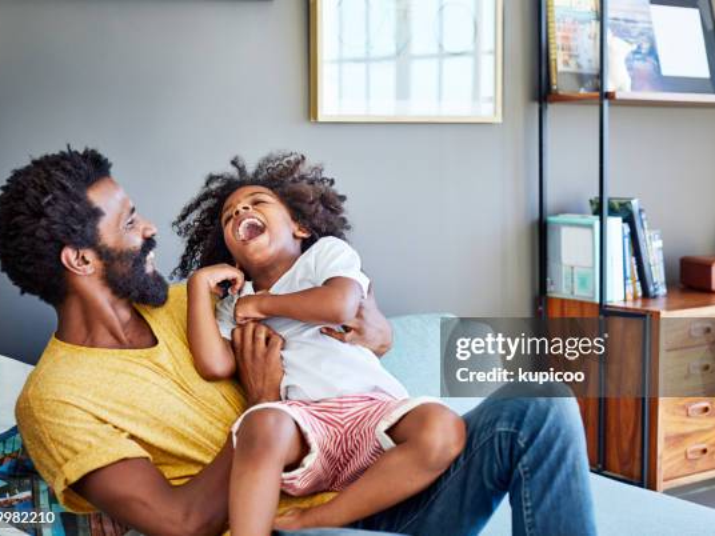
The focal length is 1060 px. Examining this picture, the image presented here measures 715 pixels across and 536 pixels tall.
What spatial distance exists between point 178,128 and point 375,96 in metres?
0.56

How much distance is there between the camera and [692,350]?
9.93 feet

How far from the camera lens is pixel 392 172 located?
9.42ft

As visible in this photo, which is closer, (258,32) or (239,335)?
(239,335)

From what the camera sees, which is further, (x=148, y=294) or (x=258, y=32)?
(x=258, y=32)

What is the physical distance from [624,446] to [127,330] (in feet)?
5.50

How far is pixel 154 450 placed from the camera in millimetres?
1790

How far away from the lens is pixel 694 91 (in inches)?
132

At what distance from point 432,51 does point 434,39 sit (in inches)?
1.3

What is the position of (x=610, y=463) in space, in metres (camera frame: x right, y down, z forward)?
(0.73, 0.57, 3.07)

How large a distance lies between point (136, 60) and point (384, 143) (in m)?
0.72

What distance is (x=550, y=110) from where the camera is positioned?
10.3ft

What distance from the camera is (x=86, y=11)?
238 centimetres

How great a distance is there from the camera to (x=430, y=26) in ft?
9.41

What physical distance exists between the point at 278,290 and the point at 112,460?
463mm

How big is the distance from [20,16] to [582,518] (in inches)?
62.4

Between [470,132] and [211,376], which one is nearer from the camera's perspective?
[211,376]

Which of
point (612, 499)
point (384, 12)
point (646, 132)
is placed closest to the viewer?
point (612, 499)

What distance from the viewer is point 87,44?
2398 mm

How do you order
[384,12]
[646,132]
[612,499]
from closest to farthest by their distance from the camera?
[612,499] < [384,12] < [646,132]

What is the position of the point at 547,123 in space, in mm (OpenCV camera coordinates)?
(567, -432, 3151)

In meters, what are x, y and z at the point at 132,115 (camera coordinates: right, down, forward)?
(-0.52, -0.36, 2.48)

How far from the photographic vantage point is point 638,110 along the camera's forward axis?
3.37 meters
